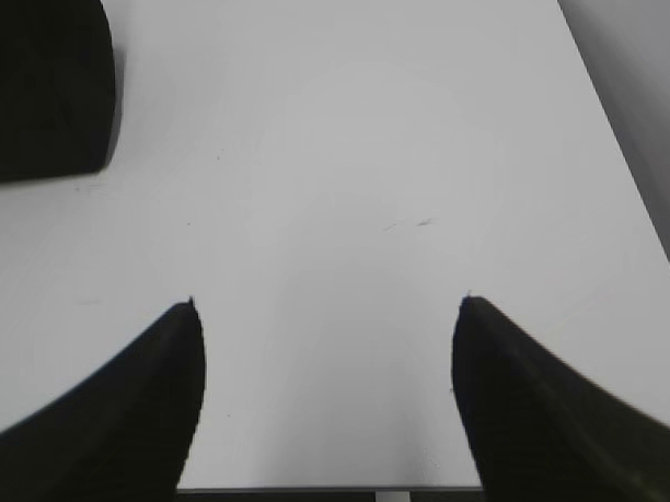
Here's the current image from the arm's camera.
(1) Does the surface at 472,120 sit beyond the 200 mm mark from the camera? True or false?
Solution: true
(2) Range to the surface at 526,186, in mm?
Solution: 411 mm
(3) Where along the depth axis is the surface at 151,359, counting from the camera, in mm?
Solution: 92 mm
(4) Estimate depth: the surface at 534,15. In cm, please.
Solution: 52.7 cm
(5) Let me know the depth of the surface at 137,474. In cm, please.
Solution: 8.3 cm
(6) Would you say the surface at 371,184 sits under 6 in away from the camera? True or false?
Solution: false
